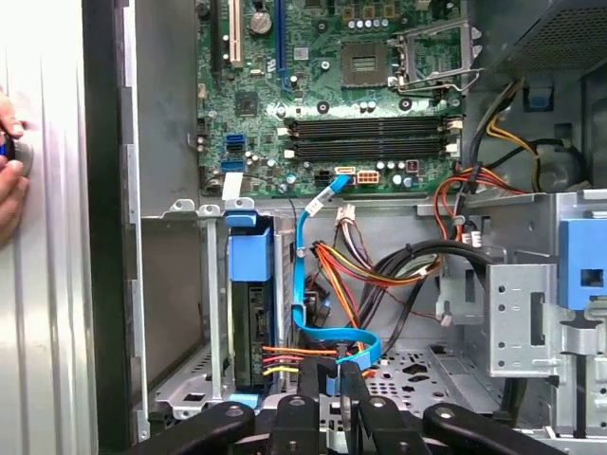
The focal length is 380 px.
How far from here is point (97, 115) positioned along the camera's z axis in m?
0.203

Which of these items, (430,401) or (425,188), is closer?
(430,401)

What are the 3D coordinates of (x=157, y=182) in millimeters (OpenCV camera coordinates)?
(-111, -38, 286)

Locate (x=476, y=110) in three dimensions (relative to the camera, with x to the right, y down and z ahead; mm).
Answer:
(159, -112, 342)

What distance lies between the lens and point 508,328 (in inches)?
7.78

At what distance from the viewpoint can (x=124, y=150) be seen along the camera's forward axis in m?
0.207

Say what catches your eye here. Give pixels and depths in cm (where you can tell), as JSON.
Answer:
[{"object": "pale blue flat cable", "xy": [299, 272]}, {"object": "motherboard", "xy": [359, 85], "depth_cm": 33.9}]

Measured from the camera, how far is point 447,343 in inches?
14.03

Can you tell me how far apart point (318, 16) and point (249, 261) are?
256mm

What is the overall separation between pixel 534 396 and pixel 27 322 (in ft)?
1.545

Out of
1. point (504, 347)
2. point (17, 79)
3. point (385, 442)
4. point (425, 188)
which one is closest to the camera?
point (385, 442)

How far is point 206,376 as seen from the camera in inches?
10.29

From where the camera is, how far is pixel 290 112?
35.0 centimetres

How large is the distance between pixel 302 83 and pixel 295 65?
0.018 m

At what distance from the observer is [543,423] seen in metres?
0.208

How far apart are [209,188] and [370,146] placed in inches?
6.05

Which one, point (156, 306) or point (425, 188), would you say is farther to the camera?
point (425, 188)

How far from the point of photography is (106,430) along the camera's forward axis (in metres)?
0.209
